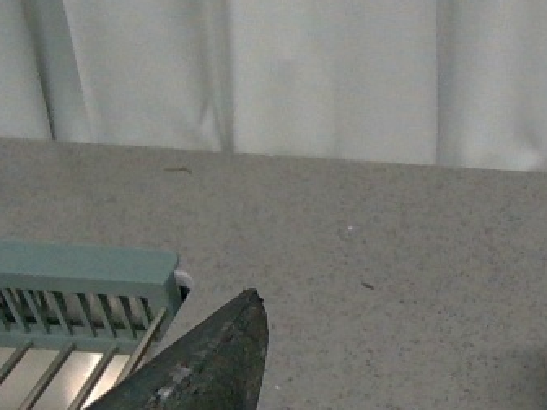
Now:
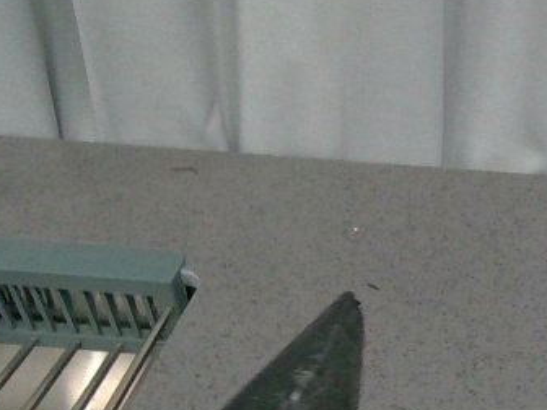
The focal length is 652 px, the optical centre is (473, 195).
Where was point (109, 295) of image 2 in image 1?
[103, 296]
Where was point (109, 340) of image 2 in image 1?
[104, 342]
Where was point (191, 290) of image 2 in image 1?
[185, 291]
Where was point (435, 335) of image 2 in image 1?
[430, 335]
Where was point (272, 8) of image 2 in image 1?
[265, 8]
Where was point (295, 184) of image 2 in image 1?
[289, 184]
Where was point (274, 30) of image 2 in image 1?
[267, 29]
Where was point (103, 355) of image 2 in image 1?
[98, 357]
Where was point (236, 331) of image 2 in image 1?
hidden
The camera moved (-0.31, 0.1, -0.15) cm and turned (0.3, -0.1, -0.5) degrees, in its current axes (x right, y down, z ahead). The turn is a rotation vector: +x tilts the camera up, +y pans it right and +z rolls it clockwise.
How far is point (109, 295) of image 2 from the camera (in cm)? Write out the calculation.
In image 1: (103, 296)
Lens distortion: small
Corrected for the turn = (103, 296) rotated by (-0.3, 0.1, 0.5) degrees = (103, 296)
Disparity in x = 103 - 109 = -6 px, too small to triangulate
Depth ≈ 48.0 cm
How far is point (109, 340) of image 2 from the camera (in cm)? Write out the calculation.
In image 1: (104, 342)
Lens distortion: small
Corrected for the turn = (104, 342) rotated by (-0.3, 0.1, 0.5) degrees = (104, 342)
Disparity in x = 104 - 109 = -5 px, too small to triangulate
Depth ≈ 48.3 cm
